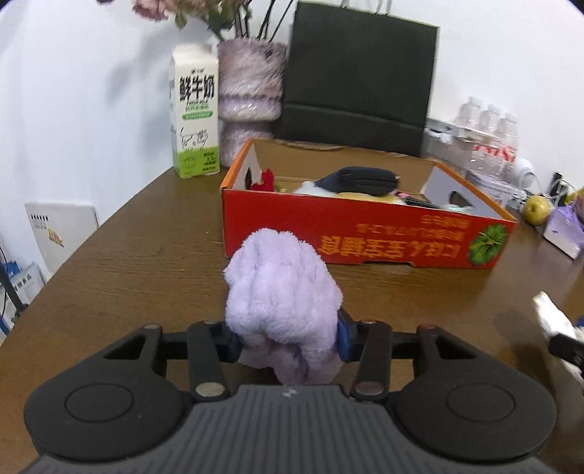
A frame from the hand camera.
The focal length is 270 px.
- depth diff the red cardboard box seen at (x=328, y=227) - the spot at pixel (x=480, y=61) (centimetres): -16.9
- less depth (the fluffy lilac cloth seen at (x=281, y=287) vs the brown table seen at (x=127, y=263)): fluffy lilac cloth
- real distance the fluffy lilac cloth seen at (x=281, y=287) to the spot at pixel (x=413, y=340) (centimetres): 5.7
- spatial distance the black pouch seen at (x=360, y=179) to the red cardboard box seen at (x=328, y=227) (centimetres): 6.7
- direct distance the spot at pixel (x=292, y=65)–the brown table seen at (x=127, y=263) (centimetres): 38.2
